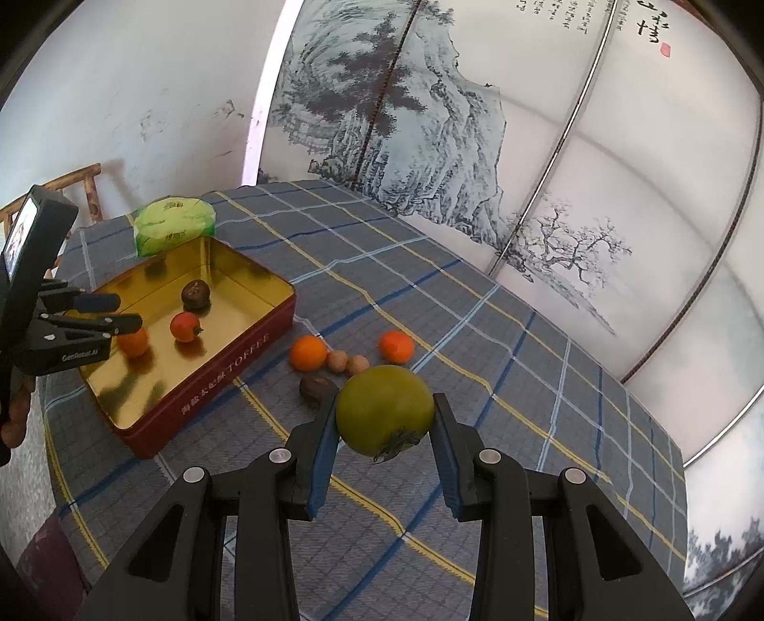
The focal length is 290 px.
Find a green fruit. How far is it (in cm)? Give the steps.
Position in the image: (386, 406)
Edge pixels: (340, 435), (426, 386)
Size in pixels = √((426 − 340)² + (435 − 386)²) = 99 px
Physical size ≈ 3.7 cm
Depth = focal length × physical size / size in pixels = 290 × 3.7 / 99 = 10.8 cm
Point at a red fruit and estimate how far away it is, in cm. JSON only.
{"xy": [184, 326], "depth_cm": 25.0}
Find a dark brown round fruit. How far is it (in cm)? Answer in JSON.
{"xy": [195, 296], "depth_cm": 29.1}
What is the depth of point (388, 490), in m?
0.23
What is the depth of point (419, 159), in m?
0.71
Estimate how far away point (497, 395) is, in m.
0.36
